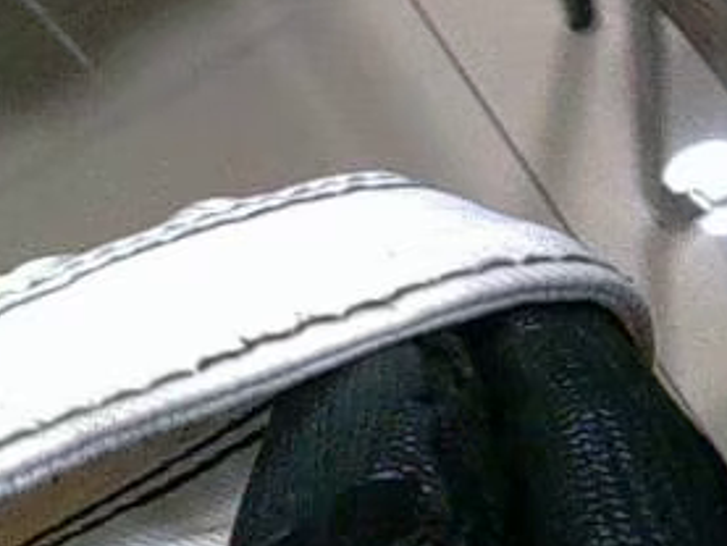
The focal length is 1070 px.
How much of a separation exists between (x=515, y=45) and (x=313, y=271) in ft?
2.82

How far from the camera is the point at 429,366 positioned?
0.233 feet

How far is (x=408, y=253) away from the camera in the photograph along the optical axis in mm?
78

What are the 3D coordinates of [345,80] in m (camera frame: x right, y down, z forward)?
(-0.018, -0.177, 0.947)

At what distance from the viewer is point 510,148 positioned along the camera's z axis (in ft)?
2.84

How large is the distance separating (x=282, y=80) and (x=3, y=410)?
903 mm

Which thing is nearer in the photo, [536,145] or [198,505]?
[198,505]

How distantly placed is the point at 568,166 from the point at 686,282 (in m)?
0.14

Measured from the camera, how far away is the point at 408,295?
75 millimetres

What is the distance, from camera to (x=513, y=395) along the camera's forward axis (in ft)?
0.23

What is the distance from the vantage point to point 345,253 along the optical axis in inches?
3.15

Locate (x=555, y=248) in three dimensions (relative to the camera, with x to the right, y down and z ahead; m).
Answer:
(0.015, -0.002, 0.080)

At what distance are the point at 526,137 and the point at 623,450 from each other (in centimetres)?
82.0

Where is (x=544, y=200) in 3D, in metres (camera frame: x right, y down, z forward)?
(0.145, -0.058, 0.837)

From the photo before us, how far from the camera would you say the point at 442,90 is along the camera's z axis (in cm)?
91.1

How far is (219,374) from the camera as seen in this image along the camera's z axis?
0.249 feet

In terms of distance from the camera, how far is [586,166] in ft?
2.74

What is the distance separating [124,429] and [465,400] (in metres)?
0.03

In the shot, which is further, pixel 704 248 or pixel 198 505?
pixel 704 248
